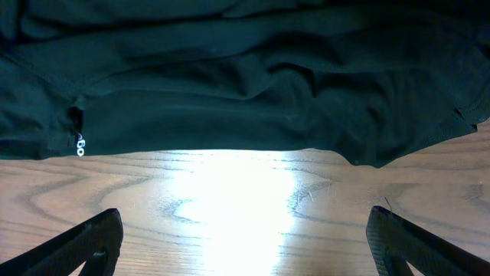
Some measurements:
1. how much left or right till im lined up with the black fabric seen at <353, 77>
(in cm) Positive means left.
-8.3
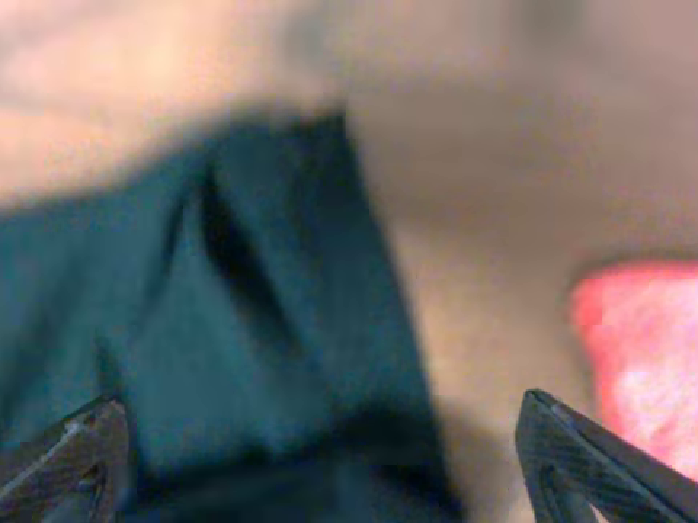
2. how much left or right till im lined up with the black fabric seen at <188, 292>
(in cm) Use signs: + is left.
5.0
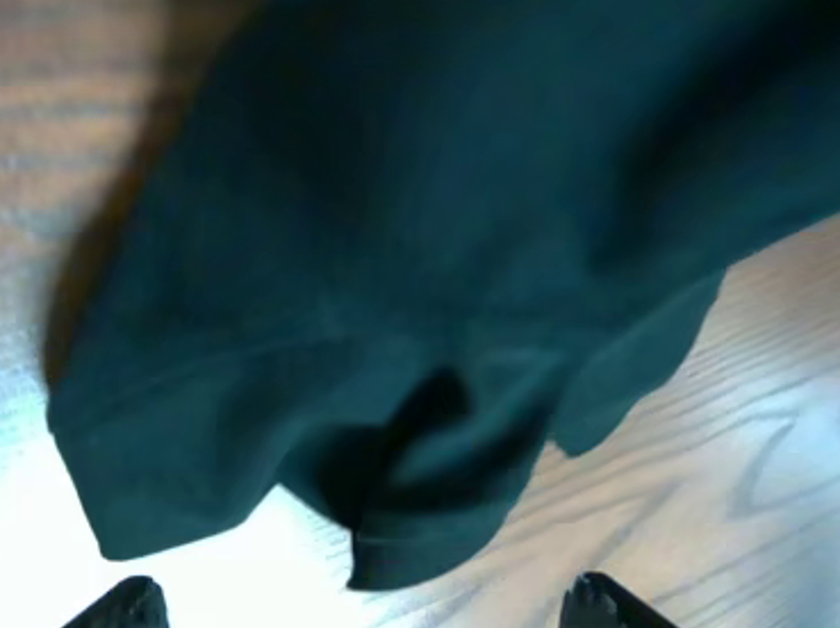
3. how much left or right till im lined up with the black fabric seen at <515, 126>
(in cm) Use signs: + is left.
-4.7
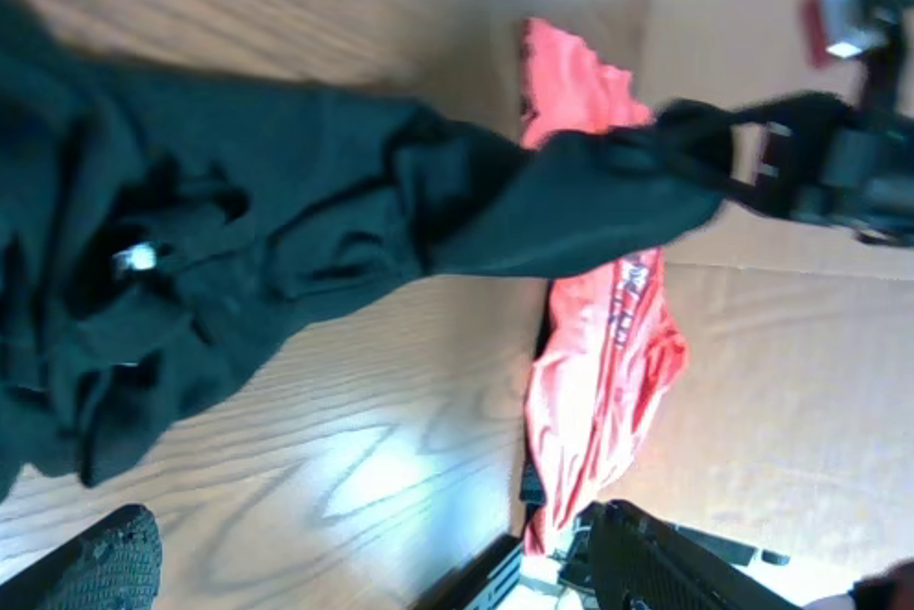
4. how much left or right till im lined up with the black cloth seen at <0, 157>
(in cm) Use signs: + is left.
12.0
